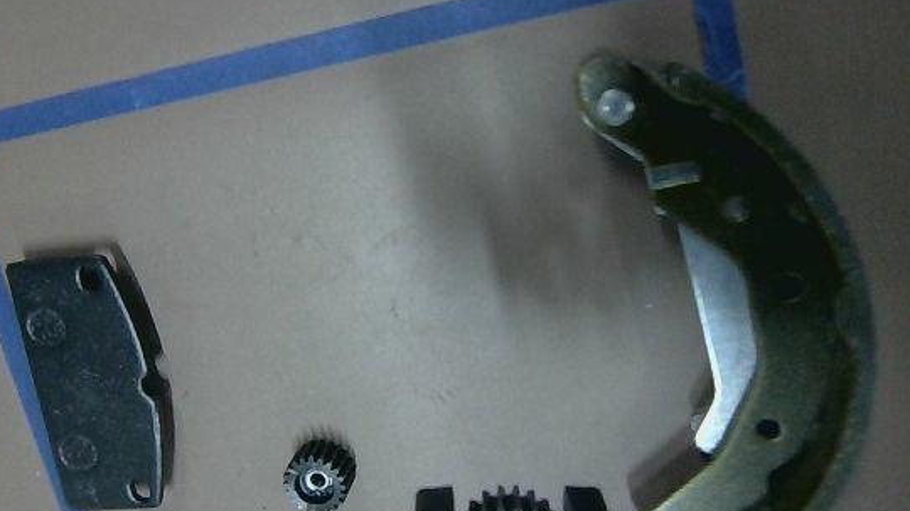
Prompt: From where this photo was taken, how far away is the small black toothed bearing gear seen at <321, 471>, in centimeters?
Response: 25 cm

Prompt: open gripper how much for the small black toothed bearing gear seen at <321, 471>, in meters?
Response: 0.02 m

